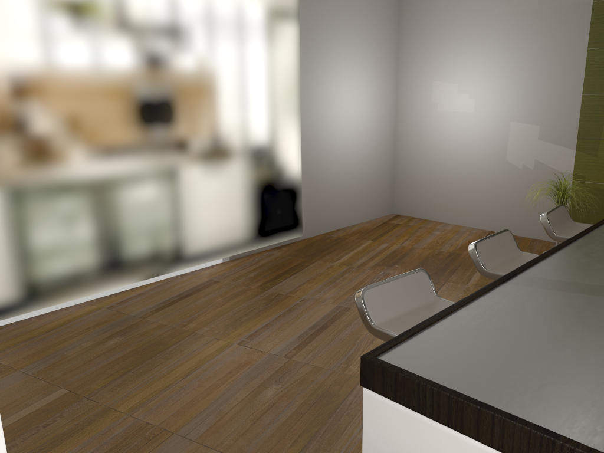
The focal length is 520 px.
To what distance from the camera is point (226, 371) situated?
9.87 feet

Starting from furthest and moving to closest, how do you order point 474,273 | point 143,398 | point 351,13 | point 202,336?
point 351,13 > point 474,273 > point 202,336 > point 143,398

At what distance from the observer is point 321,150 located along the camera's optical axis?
5.69 m

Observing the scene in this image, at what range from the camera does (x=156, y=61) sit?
13.5 feet

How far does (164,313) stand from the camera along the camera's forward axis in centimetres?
382

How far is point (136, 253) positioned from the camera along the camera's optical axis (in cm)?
428

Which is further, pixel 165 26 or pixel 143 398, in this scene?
pixel 165 26

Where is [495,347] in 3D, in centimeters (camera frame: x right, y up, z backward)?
(32, -20, -88)

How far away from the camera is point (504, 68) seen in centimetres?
551

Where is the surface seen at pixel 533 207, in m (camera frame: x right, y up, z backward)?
(2.46, 0.20, -5.56)

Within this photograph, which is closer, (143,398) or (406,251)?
(143,398)

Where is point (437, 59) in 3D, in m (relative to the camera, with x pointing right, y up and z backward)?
(1.56, 1.92, -6.02)

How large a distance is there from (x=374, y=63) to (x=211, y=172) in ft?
8.48

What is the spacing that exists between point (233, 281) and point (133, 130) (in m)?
1.47

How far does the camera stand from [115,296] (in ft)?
13.7

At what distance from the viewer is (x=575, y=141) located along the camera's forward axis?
5145 millimetres

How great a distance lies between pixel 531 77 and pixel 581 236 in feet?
14.4

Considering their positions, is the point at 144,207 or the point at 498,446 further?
the point at 144,207

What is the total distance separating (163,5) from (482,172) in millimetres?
3770

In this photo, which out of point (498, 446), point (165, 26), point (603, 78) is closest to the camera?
point (498, 446)

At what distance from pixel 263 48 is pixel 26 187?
7.95ft

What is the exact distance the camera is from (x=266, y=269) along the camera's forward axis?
474 centimetres

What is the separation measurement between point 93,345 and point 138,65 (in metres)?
2.12
